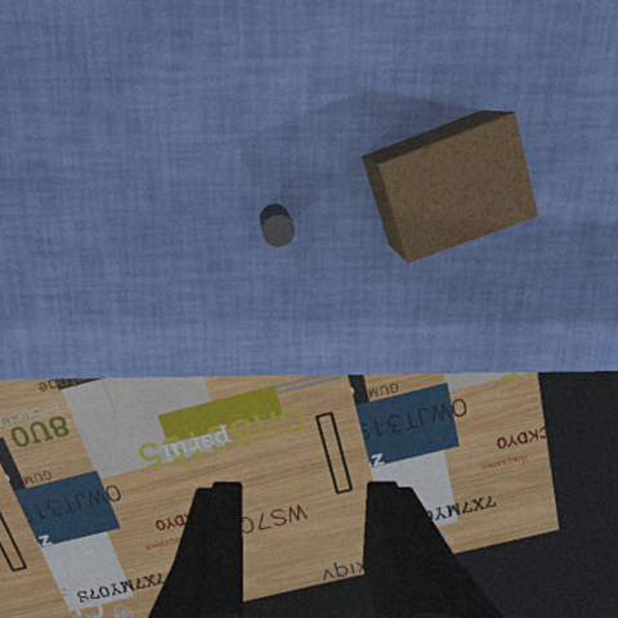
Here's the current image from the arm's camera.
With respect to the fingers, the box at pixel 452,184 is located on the right.
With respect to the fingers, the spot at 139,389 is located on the left.
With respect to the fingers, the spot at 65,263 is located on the left.
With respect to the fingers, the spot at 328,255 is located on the right.
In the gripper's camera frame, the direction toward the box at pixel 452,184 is up.
